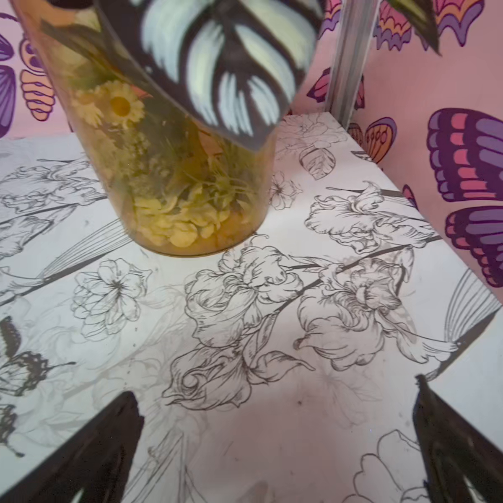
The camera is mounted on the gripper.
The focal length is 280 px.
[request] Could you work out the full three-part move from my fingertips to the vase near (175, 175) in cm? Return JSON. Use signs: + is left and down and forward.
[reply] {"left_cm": 7, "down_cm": -4, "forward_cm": 13}
